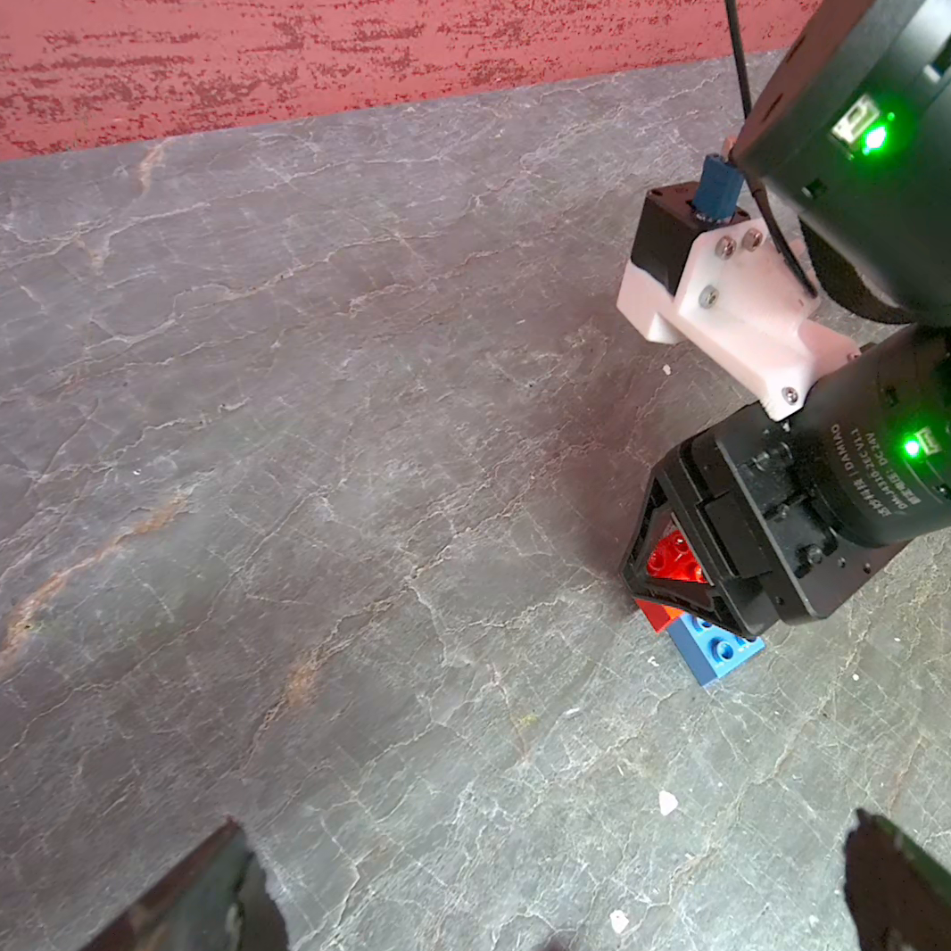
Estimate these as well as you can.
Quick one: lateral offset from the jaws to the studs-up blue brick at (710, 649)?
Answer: Right 75 millimeters
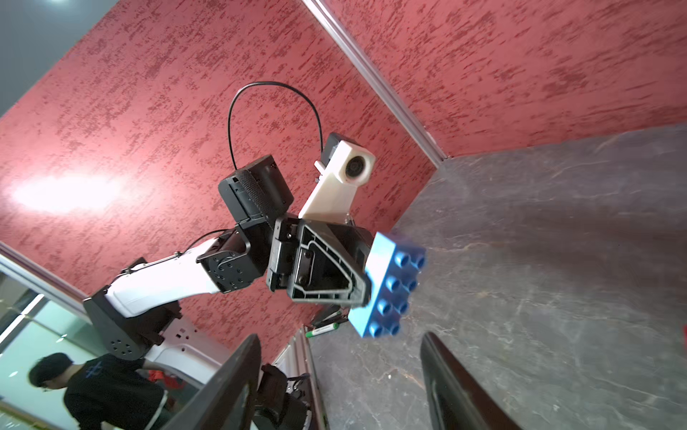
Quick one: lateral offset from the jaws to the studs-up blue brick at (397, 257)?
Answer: Right 35 millimeters
